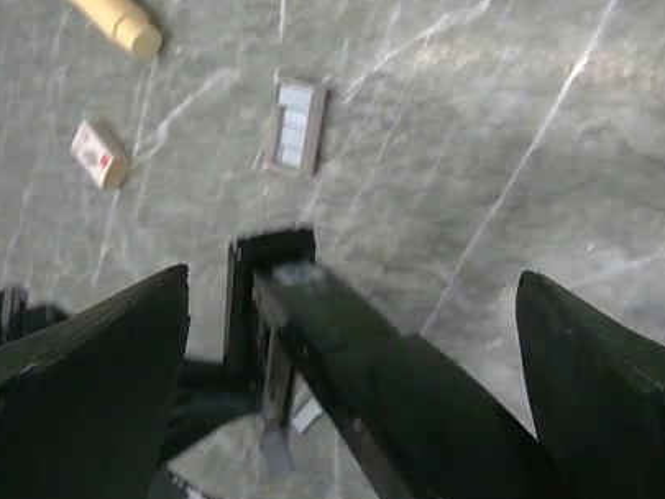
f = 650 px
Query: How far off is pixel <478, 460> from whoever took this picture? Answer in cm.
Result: approximately 12.1 cm
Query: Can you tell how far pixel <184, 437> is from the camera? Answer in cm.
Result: approximately 33.8 cm
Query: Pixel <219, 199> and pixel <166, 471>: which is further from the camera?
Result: pixel <166, 471>
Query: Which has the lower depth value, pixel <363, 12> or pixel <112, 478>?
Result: pixel <112, 478>
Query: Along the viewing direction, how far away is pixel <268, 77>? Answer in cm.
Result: approximately 40.8 cm
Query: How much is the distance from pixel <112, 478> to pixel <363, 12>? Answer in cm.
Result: approximately 30.2 cm
